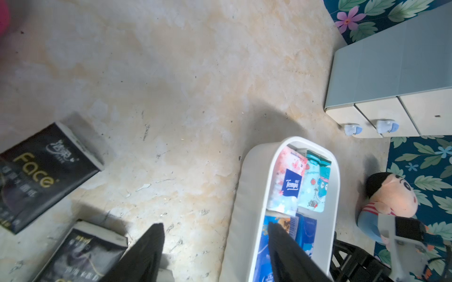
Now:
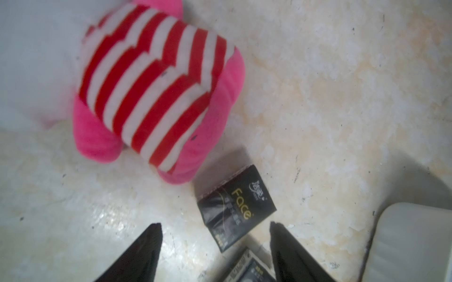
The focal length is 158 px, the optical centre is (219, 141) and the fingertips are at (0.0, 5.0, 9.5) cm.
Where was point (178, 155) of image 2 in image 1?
out of view
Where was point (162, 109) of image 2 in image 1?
out of view
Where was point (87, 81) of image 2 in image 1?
out of view
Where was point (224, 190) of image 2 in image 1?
[2, 159]
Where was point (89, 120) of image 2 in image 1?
out of view
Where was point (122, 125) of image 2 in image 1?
out of view
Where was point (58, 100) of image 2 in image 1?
out of view
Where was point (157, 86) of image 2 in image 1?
out of view
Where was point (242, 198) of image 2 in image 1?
[34, 164]
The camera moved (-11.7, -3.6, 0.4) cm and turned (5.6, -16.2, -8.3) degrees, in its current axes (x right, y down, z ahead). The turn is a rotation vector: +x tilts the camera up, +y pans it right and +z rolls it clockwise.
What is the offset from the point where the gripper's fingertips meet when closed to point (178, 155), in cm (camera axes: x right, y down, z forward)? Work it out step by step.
In image 1: out of view, so can't triangulate
Estimated depth ≈ 8.1 cm
Right of the camera = (x - centre x) × depth / focal length = (178 - 219) × 8.1 / 158 = -2.1 cm
Down from the camera = (y - centre y) × depth / focal length = (155 - 141) × 8.1 / 158 = 0.7 cm
Offset = (right, down, depth) - fingertips = (-2.1, 0.7, 8.1) - (0.0, 5.0, 9.5) = (-2.1, -4.3, -1.4) cm
Between the fingers? no
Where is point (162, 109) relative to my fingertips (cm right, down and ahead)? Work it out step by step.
In image 1: out of view, so can't triangulate
Estimated depth ≈ 7.5 cm
Right of the camera = (x - centre x) × depth / focal length = (162 - 219) × 7.5 / 158 = -2.7 cm
Down from the camera = (y - centre y) × depth / focal length = (109 - 141) × 7.5 / 158 = -1.5 cm
Offset = (right, down, depth) - fingertips = (-2.7, -1.5, 7.5) - (0.0, 5.0, 9.5) = (-2.7, -6.5, -2.0) cm
Between the fingers? no
